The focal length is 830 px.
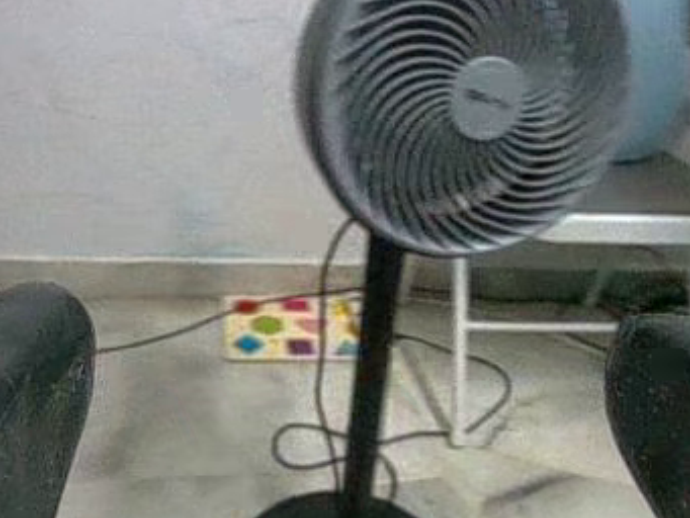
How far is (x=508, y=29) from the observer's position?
62.3 centimetres

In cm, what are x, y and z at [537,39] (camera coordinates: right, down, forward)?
(14.3, -16.5, 63.3)

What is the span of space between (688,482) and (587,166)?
2.046 ft

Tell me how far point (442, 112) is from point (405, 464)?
72.4 cm

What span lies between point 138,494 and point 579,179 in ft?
2.427

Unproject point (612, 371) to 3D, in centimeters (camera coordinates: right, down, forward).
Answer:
(3.4, 1.4, 10.6)

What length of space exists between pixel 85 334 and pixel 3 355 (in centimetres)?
2.2

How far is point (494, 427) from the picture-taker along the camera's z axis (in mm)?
1311

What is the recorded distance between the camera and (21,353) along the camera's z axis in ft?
0.250

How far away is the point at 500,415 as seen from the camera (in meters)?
1.338

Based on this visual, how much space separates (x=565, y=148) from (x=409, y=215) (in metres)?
0.139

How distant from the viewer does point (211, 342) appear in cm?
140.9

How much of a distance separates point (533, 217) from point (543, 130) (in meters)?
0.070

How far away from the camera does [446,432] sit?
1.287m

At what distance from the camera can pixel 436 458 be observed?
4.053 feet

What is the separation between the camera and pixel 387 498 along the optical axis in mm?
1153

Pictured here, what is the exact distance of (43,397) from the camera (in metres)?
0.080

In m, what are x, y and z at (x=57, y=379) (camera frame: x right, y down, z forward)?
(-0.030, 0.013, 0.084)
